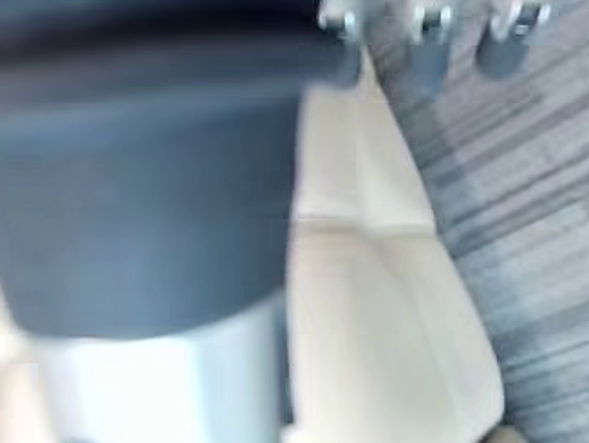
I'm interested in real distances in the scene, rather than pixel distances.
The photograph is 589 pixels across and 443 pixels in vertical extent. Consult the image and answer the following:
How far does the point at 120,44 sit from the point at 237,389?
43 mm

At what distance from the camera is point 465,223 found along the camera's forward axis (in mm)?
644

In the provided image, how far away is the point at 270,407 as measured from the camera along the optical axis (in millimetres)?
76

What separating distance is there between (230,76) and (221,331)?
0.095 ft

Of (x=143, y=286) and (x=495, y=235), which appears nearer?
(x=143, y=286)

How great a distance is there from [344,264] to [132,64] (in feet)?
1.132

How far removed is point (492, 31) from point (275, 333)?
120 mm

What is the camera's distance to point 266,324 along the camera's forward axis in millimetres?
69

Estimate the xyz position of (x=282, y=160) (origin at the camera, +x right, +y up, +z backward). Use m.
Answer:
(-0.001, 0.007, -0.063)

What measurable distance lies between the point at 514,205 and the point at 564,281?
10.1cm

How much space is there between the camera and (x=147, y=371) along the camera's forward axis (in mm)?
64

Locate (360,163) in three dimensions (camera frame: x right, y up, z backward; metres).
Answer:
(0.057, 0.050, -0.465)

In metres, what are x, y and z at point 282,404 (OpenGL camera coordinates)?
(-0.002, -0.027, -0.080)

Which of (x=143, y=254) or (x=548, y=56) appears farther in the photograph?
(x=548, y=56)

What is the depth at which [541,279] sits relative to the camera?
598 mm

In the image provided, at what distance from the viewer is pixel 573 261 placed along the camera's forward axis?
0.577m

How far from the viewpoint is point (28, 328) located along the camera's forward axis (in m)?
0.066

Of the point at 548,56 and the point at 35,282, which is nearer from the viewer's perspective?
the point at 35,282

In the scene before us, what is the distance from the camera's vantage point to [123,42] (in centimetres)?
4.8

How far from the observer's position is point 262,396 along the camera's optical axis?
0.244 ft
